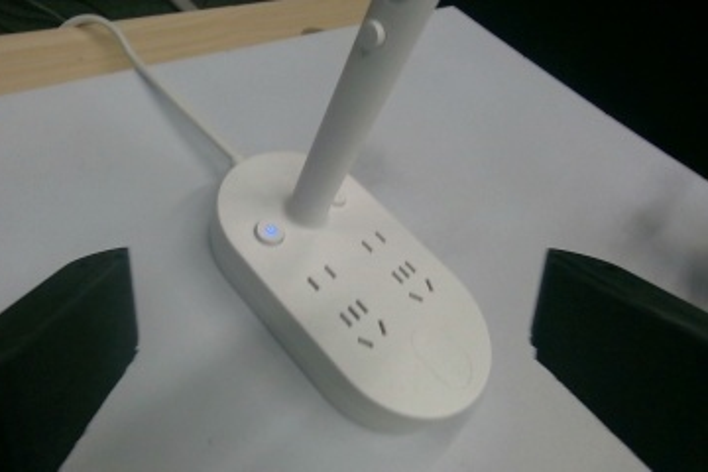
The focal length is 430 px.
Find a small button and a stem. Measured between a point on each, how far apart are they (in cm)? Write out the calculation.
Small button: at (268, 235), depth: about 22.4 cm
Stem: at (341, 118), depth: about 18.4 cm
Offset across the image: about 6.0 cm
Depth offset = 22.4 - 18.4 = 4.0 cm
Straight-line distance = sqrt(offset across the image^2 + depth offset^2) = sqrt(6.0^2 + 4.0^2) = 7.2 cm
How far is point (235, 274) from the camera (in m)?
0.229
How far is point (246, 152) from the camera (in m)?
0.305
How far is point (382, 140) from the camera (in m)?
0.359
